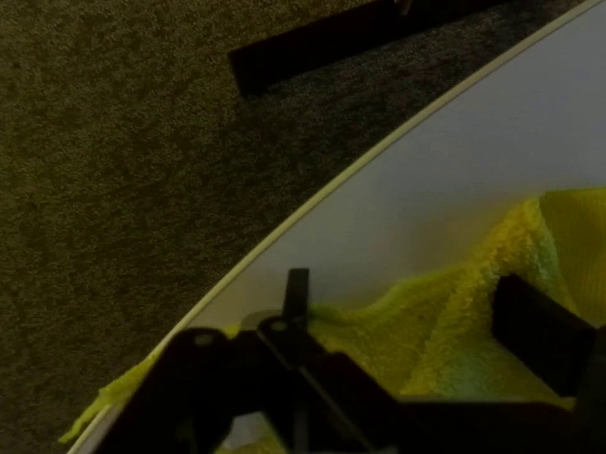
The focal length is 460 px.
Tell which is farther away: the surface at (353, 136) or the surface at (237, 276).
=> The surface at (353, 136)
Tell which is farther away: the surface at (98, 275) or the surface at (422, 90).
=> The surface at (98, 275)
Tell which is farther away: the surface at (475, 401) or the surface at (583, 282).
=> The surface at (583, 282)
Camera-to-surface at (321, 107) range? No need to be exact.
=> ~86cm
